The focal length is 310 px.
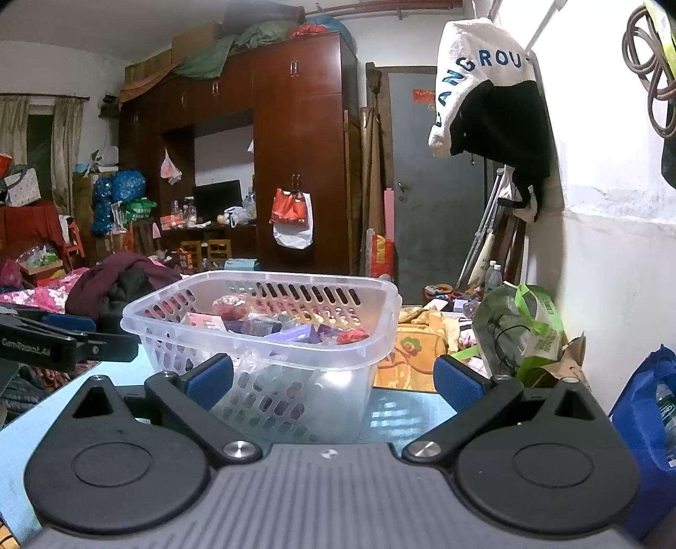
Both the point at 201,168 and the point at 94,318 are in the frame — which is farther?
the point at 201,168

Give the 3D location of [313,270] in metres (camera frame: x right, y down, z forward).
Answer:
(-0.166, -0.095, 2.496)

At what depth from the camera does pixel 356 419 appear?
0.899 feet

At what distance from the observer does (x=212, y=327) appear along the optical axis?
32.8cm

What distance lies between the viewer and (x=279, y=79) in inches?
84.63

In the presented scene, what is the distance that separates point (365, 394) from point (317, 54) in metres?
2.58

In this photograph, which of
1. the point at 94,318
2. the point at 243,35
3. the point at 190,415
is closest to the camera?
the point at 190,415

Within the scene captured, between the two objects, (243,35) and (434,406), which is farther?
(243,35)

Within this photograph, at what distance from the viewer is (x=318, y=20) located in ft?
6.89

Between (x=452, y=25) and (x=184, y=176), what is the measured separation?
3013 millimetres

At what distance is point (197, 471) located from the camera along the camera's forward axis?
46 millimetres

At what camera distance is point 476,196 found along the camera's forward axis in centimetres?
231.3

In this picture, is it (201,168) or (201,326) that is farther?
(201,168)

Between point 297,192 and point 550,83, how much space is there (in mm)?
1920

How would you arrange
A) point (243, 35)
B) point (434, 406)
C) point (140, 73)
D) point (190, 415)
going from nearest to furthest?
point (190, 415) < point (434, 406) < point (243, 35) < point (140, 73)

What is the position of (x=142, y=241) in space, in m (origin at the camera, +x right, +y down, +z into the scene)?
(-1.887, -0.406, 2.679)

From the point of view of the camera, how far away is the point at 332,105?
211.2 cm

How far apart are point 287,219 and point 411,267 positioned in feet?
3.58

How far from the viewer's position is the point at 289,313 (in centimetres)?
42.0

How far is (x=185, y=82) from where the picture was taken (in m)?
2.37

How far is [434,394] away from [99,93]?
449.4 cm

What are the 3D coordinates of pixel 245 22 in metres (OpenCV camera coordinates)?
(-0.834, -2.449, 2.125)

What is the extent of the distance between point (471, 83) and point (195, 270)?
255.8cm
